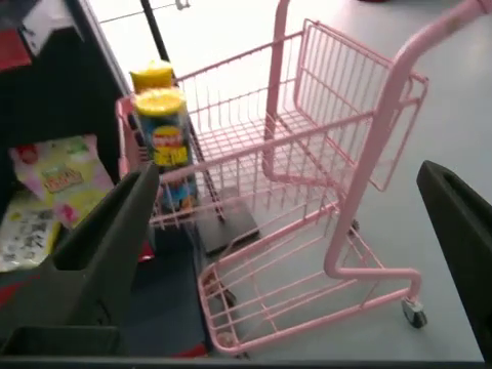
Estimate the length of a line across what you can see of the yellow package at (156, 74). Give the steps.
Actual size: about 6.7 cm
Edges: (131, 79), (173, 71)
Apparent size = sqrt((173 - 131)^2 + (79 - 71)^2) = 43 px
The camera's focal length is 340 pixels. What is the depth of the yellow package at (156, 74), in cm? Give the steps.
Distance = focal length * actual size / apparent size = 340 * 6.7 / 43 = 53.0 cm
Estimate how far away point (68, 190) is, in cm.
65.5
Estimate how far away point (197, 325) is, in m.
0.94
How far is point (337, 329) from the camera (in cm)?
100.6
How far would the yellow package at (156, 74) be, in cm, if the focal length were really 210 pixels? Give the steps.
Distance = focal length * actual size / apparent size = 210 * 6.7 / 43 = 32.7 cm
